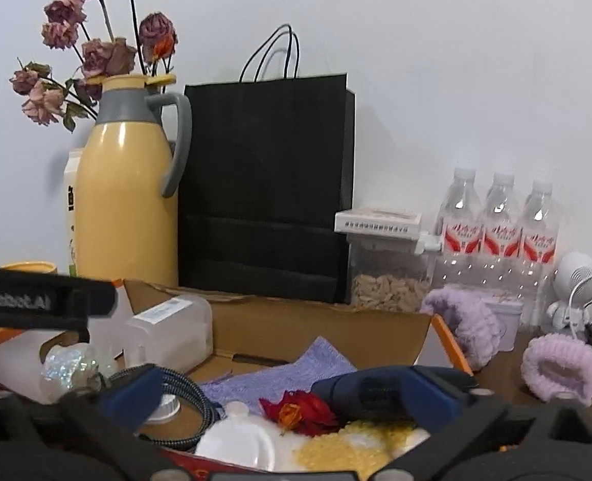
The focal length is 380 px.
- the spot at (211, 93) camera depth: 0.519 meters
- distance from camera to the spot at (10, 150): 0.792 meters
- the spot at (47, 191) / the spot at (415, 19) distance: 0.847 meters
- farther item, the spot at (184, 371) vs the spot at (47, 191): The spot at (47, 191)
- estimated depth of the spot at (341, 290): 0.496 meters
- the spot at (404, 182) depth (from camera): 0.559 meters
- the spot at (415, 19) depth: 0.513 meters
